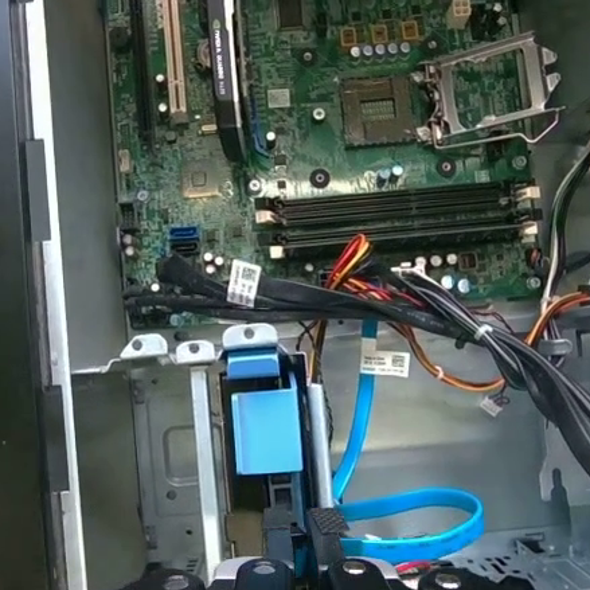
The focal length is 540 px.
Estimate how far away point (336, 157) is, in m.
0.32
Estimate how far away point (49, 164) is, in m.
0.17
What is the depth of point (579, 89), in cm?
27.2
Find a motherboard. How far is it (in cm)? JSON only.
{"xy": [375, 133], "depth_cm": 31.4}
